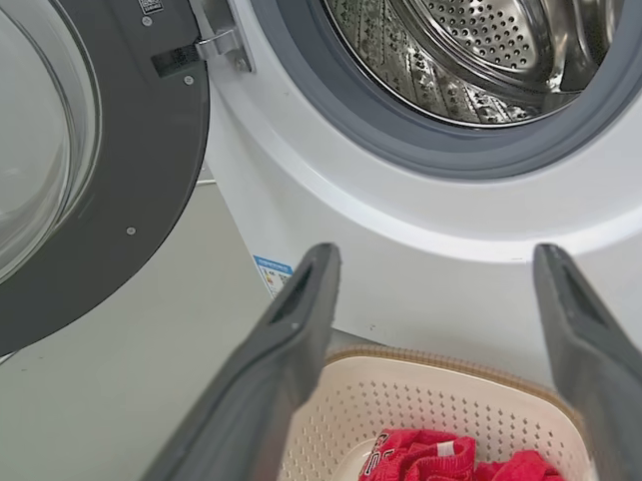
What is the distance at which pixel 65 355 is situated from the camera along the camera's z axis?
35.44 inches

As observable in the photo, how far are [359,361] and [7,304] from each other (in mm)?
321

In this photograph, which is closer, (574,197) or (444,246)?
(574,197)

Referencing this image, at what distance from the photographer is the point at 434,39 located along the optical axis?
74.8cm

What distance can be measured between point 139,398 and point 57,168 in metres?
0.440

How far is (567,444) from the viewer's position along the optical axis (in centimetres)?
42.2

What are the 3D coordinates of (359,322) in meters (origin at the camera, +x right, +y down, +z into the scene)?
(0.052, 0.111, 0.663)

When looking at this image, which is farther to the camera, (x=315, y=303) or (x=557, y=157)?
(x=557, y=157)

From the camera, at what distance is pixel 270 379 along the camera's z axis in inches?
3.26

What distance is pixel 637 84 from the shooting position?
0.296 meters

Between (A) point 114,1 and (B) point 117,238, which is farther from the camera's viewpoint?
(B) point 117,238

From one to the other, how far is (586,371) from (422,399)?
48.6 centimetres

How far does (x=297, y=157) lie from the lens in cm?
54.3

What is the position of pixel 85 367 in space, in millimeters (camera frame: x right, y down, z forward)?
(-366, 202, 865)

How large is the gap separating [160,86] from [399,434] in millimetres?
420

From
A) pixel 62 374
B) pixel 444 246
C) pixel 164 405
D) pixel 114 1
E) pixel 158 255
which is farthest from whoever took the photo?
pixel 158 255

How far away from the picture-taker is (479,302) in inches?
19.60

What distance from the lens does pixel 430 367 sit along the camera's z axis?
49.7 cm

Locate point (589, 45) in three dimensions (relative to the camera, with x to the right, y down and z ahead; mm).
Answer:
(376, -279, 628)

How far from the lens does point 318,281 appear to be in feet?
0.327

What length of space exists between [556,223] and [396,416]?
0.298 meters

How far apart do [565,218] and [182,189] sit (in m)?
0.363

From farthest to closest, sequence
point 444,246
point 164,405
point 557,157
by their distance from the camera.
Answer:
point 164,405, point 444,246, point 557,157
